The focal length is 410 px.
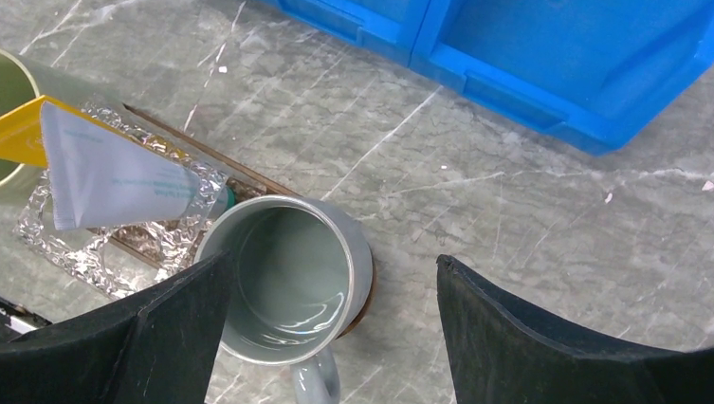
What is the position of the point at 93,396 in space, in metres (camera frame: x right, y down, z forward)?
(-0.045, 0.033, 0.068)

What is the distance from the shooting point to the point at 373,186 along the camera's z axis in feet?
1.092

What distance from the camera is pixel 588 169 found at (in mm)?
325

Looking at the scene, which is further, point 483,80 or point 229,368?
point 229,368

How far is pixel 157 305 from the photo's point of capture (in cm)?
9.2

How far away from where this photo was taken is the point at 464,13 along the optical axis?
1.107 ft

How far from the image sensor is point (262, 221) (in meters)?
0.275

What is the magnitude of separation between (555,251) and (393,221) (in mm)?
127

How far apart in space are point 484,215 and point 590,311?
0.355 ft

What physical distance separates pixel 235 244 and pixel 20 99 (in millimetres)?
198

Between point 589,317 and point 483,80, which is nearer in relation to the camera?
point 483,80

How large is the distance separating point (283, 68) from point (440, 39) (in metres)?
0.133

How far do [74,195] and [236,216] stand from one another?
0.085m

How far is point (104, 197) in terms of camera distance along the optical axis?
0.169 m

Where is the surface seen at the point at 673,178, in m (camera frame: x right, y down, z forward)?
(0.246, -0.018, 0.322)

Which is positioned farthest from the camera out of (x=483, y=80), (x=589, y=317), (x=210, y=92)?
(x=210, y=92)

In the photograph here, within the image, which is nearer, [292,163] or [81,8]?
[292,163]

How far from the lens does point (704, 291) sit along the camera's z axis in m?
0.313

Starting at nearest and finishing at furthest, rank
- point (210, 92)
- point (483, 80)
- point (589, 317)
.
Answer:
point (483, 80), point (589, 317), point (210, 92)

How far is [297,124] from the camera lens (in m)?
0.341

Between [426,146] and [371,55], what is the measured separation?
8.9 centimetres

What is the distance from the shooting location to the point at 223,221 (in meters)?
0.224

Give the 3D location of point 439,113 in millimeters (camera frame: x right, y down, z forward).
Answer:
(67, -72, 335)
